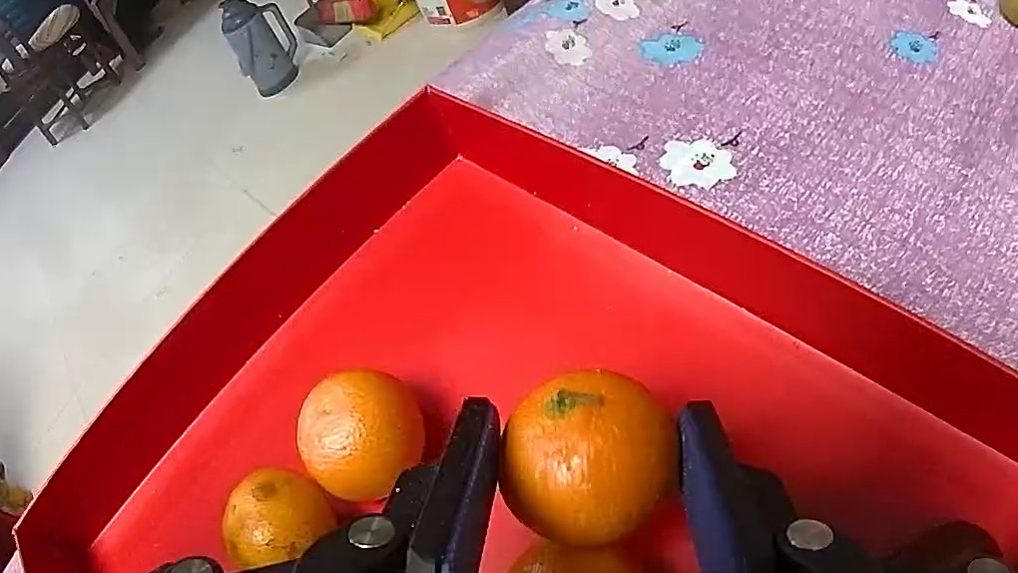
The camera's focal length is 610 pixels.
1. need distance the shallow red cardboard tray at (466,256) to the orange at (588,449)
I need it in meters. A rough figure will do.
Roughly 0.11 m.
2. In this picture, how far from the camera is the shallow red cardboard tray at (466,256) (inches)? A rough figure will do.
Roughly 8 in.
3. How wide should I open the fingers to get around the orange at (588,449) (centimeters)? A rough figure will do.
Roughly 3 cm.
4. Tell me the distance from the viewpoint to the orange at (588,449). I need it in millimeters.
Roughly 105 mm.
